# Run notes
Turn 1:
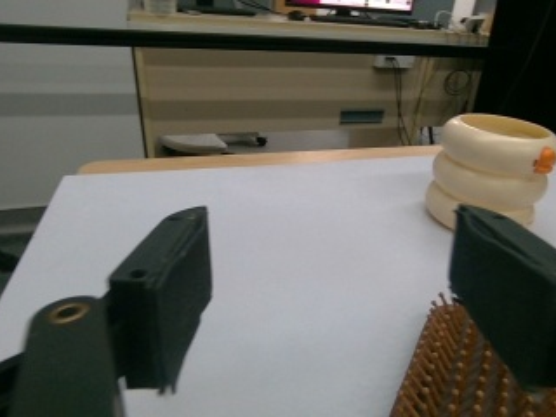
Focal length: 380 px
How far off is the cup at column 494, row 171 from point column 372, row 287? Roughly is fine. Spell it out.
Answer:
six inches
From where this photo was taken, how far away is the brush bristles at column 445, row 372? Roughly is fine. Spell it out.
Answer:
seven inches
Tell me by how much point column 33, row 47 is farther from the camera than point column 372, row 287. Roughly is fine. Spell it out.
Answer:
thirty-six inches
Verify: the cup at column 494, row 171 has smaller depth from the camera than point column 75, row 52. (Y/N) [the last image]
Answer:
Y
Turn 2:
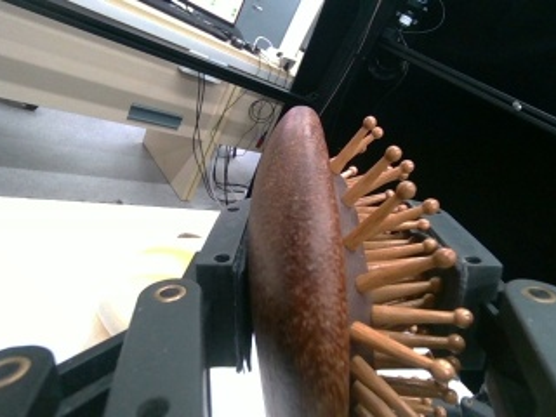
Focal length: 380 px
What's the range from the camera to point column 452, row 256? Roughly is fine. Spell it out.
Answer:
three inches
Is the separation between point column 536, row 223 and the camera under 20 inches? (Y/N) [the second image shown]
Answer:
N
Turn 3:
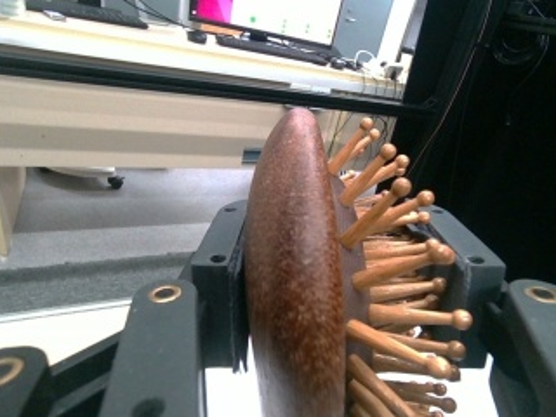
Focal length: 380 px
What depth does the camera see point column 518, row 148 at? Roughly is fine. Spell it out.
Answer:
forty-eight inches
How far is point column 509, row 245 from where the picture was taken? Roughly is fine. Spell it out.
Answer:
fifty inches
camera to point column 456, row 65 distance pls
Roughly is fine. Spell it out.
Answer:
forty-seven inches
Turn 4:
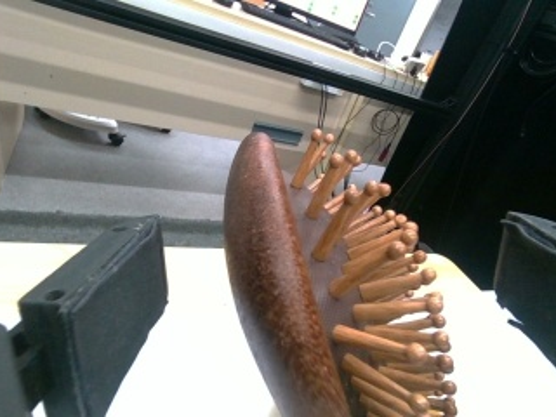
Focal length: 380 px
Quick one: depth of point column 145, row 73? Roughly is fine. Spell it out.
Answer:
forty-seven inches
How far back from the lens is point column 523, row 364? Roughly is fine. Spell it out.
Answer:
fifteen inches
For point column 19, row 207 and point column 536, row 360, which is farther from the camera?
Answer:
point column 19, row 207
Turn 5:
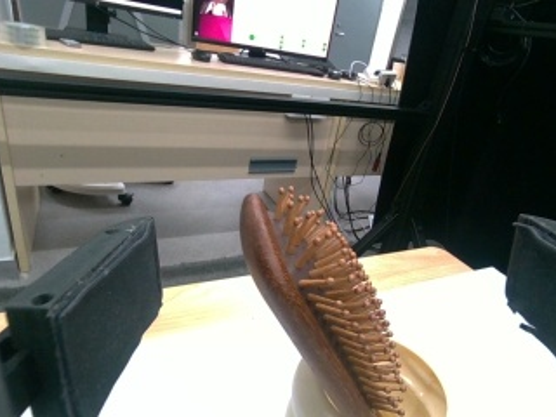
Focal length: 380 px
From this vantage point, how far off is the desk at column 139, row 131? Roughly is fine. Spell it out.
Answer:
fifty-one inches
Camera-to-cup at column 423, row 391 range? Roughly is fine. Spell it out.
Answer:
nine inches
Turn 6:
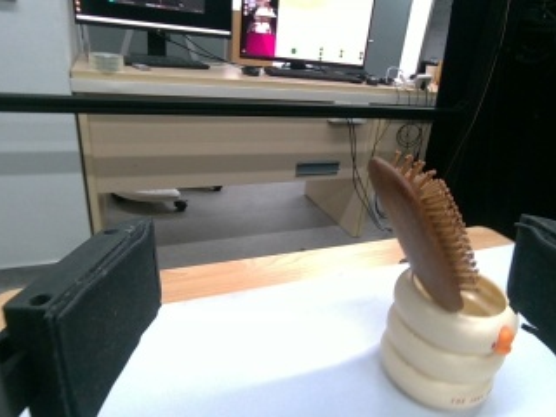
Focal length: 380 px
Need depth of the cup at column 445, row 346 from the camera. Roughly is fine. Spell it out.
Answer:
twelve inches
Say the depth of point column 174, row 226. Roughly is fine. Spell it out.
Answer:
seventy-three inches
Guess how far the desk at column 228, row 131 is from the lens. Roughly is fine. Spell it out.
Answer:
fifty-seven inches
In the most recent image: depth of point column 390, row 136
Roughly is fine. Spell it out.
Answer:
sixty-eight inches
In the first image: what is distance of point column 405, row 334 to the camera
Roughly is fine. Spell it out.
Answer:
ten inches
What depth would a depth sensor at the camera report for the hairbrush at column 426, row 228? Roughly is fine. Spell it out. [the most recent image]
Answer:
ten inches
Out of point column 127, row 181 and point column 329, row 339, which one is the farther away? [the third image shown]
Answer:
point column 127, row 181
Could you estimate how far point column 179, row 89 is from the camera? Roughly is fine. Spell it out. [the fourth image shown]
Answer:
forty-nine inches
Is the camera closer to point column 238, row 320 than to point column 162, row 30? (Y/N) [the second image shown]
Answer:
Y
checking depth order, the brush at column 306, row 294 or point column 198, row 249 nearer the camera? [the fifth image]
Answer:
the brush at column 306, row 294
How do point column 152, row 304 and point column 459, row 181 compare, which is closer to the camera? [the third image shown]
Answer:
point column 152, row 304
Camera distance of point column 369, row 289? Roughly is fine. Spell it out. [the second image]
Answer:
three inches
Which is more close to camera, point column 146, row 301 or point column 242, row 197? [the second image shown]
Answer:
point column 146, row 301
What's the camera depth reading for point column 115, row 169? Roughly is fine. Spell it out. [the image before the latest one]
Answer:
fifty-two inches
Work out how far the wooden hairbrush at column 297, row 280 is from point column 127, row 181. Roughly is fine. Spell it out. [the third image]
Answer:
seventy-seven inches
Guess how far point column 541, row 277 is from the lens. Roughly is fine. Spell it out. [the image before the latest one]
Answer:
three inches
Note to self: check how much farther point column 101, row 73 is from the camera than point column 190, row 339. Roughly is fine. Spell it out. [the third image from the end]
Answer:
thirty-four inches
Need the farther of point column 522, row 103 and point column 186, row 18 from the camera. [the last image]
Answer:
point column 186, row 18
